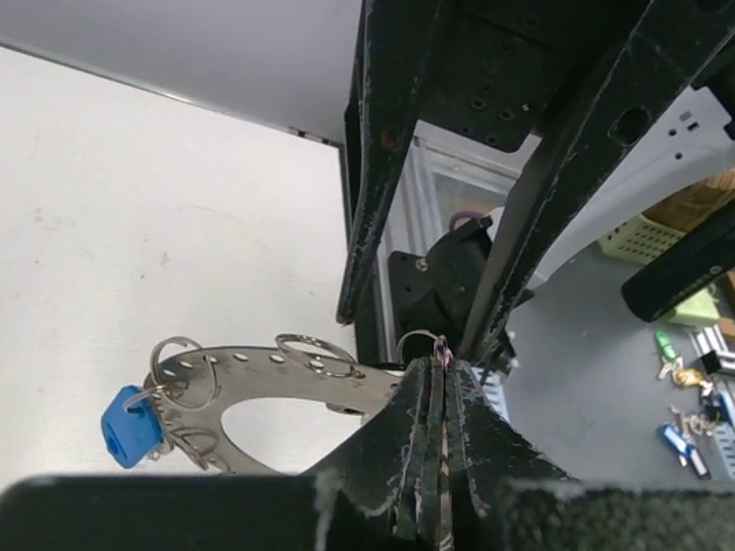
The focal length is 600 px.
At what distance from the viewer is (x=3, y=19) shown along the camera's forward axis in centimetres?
59.3

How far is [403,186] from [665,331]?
42.4cm

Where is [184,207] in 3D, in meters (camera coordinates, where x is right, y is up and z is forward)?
(-0.161, 0.061, 0.562)

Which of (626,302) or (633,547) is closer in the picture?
(633,547)

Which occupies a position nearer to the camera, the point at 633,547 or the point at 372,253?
the point at 633,547

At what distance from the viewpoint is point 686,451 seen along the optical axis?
655 mm

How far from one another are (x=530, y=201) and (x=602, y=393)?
1.898ft

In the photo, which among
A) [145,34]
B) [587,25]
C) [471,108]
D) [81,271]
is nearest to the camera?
[587,25]

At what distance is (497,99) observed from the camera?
184 mm

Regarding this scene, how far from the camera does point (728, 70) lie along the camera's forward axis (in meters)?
0.379

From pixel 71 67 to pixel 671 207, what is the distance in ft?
2.268

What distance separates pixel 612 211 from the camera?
449 millimetres

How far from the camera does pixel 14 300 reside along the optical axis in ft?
1.483

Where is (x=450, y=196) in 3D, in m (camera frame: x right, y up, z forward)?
(0.108, 0.100, 0.749)

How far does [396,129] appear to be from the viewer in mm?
153

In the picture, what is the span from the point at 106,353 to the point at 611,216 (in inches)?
15.53

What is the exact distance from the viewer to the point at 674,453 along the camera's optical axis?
0.655m
